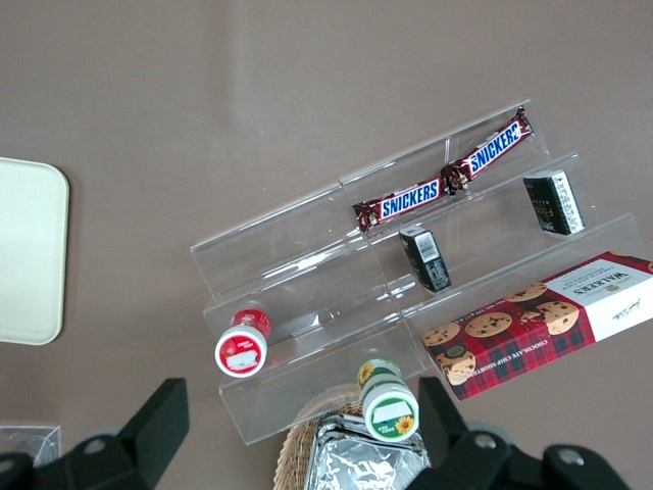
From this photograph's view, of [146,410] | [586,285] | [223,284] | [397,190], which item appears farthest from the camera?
[223,284]

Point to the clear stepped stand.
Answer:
(306, 296)

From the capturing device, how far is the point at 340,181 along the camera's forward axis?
57.2cm

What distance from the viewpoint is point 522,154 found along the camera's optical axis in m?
0.57

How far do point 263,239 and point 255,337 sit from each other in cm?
20.9

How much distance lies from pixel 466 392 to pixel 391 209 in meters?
0.23

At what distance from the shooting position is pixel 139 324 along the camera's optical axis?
582mm

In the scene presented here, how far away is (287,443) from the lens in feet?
1.78

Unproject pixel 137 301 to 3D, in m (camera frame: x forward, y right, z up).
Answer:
(0.578, -0.278, -0.085)

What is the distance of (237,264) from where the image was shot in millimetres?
578

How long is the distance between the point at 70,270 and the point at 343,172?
1.324 feet

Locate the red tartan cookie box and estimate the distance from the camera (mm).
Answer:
(540, 322), 377 mm

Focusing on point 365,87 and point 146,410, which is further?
point 365,87

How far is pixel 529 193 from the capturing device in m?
0.52

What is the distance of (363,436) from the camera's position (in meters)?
0.51

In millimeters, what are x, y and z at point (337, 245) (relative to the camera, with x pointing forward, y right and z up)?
(582, 6, -5)

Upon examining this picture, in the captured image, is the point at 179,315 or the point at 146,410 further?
the point at 179,315

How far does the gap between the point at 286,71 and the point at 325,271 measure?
28.0 centimetres

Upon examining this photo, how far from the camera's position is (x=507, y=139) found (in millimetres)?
521
